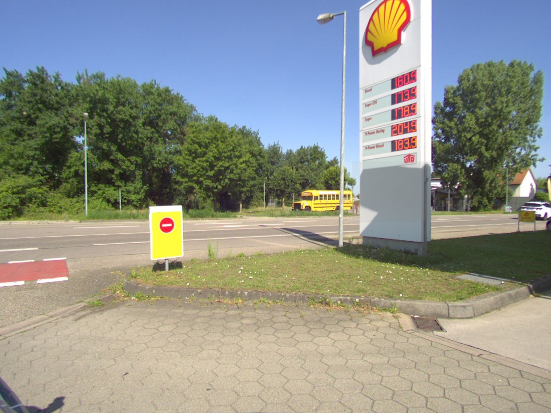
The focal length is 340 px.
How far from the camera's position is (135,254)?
9314mm

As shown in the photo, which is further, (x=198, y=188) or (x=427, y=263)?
(x=198, y=188)

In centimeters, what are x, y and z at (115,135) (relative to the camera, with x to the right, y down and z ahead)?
(-1615, -701, 3400)

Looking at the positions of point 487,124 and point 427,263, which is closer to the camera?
point 427,263

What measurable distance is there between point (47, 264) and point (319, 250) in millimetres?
6780

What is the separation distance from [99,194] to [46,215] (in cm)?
775

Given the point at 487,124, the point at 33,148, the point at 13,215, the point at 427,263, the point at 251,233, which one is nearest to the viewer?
the point at 427,263

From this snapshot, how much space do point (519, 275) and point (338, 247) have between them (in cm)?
540

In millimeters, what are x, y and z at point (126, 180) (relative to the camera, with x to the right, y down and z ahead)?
(-16925, -2900, 38203)

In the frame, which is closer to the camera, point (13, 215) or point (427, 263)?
point (427, 263)

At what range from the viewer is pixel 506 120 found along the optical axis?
55597 mm

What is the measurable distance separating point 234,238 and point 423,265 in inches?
287

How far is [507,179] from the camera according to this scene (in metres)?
60.2

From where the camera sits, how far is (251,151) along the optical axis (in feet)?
137

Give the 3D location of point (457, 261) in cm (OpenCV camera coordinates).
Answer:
(436, 127, 846)

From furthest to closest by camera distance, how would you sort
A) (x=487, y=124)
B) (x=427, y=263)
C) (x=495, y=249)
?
(x=487, y=124) > (x=495, y=249) > (x=427, y=263)

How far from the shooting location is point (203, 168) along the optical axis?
31801 mm

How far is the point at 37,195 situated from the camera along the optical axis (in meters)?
26.2

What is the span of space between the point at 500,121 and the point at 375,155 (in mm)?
63743

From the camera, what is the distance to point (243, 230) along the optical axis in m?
16.4

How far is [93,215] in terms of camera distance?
24.1 m

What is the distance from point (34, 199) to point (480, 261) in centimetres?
2983

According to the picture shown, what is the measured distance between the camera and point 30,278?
6.36 meters
